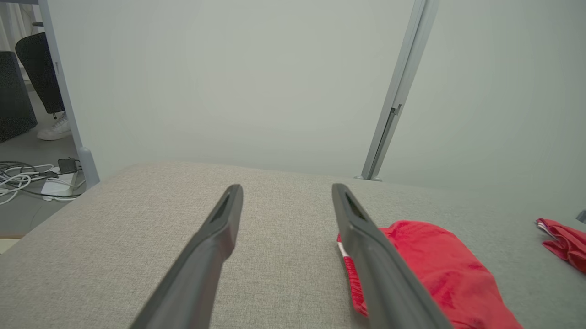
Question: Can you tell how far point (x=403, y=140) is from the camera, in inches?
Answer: 28.4 in

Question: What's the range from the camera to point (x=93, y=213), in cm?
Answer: 30.6 cm

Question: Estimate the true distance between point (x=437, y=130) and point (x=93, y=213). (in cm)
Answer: 85.4 cm

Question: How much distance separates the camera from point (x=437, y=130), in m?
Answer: 0.703 m

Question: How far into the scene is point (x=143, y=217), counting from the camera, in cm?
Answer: 30.3 cm

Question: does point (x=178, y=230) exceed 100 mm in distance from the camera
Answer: Yep

